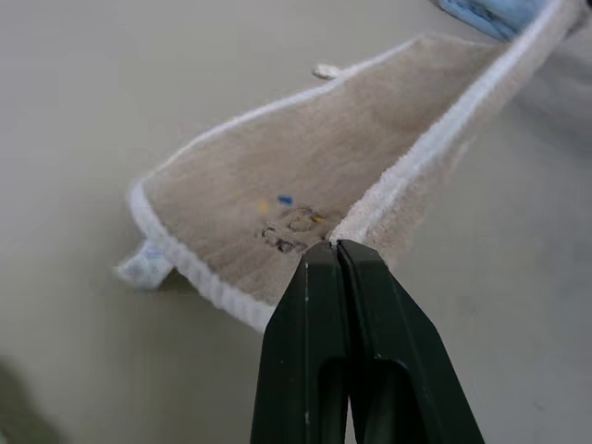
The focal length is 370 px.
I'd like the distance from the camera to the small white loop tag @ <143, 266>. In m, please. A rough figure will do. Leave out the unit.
0.21
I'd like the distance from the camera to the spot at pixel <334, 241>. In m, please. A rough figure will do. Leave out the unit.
0.11
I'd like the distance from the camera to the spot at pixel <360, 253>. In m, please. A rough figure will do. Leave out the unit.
0.08
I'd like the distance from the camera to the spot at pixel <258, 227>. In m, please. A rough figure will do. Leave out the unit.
0.22
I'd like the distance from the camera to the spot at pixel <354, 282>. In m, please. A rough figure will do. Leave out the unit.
0.07
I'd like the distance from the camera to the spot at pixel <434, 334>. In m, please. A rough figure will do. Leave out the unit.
0.06
